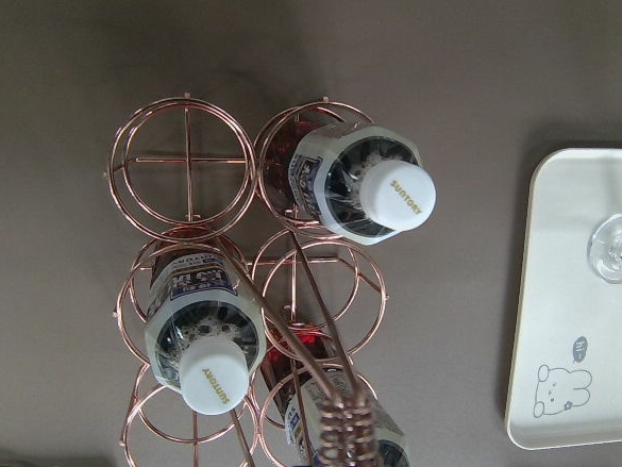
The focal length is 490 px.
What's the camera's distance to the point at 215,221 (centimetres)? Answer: It's about 42.1 centimetres away.
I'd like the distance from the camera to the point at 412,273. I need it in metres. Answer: Its depth is about 0.460 metres.
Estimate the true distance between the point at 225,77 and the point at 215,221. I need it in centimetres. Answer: About 11.9 centimetres.
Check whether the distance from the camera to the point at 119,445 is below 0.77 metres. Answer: yes
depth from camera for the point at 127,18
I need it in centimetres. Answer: Around 37.9 centimetres.
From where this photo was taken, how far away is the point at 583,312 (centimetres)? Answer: Looks like 49.5 centimetres.
